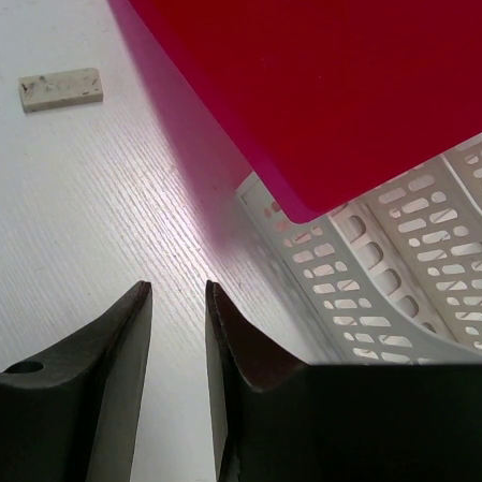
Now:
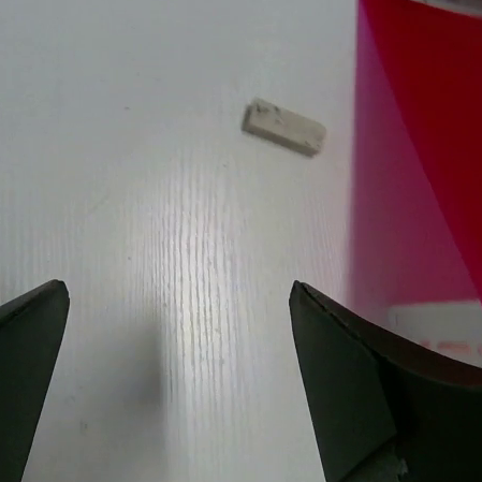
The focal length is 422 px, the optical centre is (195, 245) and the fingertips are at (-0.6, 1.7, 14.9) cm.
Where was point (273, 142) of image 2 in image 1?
[59, 107]
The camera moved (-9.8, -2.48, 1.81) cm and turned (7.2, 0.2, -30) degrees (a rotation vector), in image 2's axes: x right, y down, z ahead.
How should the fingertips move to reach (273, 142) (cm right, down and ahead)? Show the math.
Same point in image 1: (59, 107)
Lens distortion: small
Without the rotation = (59, 107) rotated by (-7.2, -0.2, 30) degrees = (134, 114)
Parallax in x = 134 - 273 = -139 px
Pixels from centre = 134 - 195 = -61 px
Depth = (focal length * move right - pixels from centre * move ahead) / parallax = (422 * (-9.8) - (-61) * 1.81) / (-139) = (-4135.6 - (-110.41)) / (-139) = -4025.19 / (-139) = 29.0 cm
Right of the camera = (x - centre x) * depth / focal length = (273 - 195) * 29.0 / 422 = 5.4 cm
Down from the camera = (y - centre y) * depth / focal length = (142 - 245) * 29.0 / 422 = -7.1 cm
From the fingertips = (right, down, depth) - fingertips = (5.4, -7.1, 29.0) - (-0.6, 1.7, 14.9) = (6.0, -8.8, 14.1) cm
Between the fingers? no
